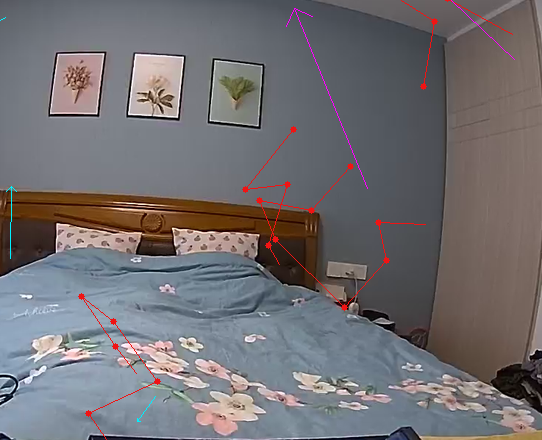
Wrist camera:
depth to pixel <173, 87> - 8.1 ft
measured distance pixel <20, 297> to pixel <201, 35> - 6.0 ft
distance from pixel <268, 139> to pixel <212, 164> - 1.2 ft
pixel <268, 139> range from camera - 8.5 ft
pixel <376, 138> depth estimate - 9.0 ft
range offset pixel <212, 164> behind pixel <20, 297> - 3.7 ft
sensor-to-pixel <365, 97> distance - 8.9 ft
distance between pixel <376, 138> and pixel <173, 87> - 4.0 ft
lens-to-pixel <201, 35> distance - 8.2 ft
